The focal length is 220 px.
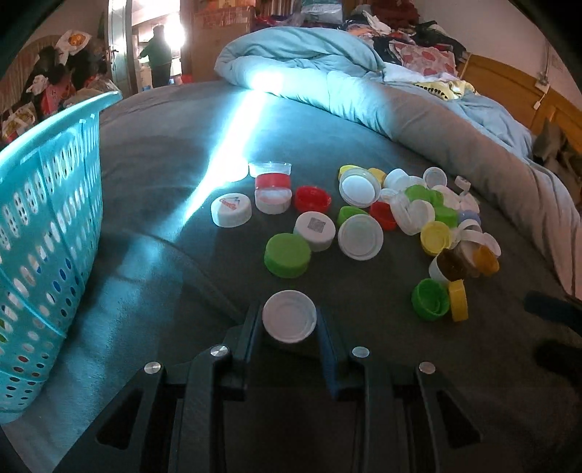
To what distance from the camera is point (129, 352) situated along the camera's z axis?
0.089 m

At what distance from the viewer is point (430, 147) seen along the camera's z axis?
0.302m

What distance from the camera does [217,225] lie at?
0.518ft

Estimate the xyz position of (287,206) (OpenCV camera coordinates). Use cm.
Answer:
(0.0, -3.5, 17.4)

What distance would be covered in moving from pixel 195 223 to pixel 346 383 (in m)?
0.146

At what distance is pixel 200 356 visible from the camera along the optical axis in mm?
73

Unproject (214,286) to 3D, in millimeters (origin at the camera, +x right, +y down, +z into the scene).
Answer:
(-43, 20, 125)

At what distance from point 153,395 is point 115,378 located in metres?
0.060

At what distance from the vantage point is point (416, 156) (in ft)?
1.055

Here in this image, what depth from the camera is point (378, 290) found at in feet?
0.452

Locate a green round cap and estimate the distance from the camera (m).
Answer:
(287,255), 0.135 m

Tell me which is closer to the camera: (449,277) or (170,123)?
(449,277)

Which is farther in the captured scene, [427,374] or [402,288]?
[402,288]

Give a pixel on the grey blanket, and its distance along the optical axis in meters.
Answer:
(152,175), 0.209 meters

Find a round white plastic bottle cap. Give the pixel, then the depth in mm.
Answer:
(290,316), 111 mm

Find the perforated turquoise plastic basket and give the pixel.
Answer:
[47, 218]

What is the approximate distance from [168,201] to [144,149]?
171 mm

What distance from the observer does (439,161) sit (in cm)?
30.2

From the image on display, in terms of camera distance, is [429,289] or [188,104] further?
[188,104]

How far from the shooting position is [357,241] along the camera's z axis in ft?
0.485

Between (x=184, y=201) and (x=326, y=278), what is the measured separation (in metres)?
0.134
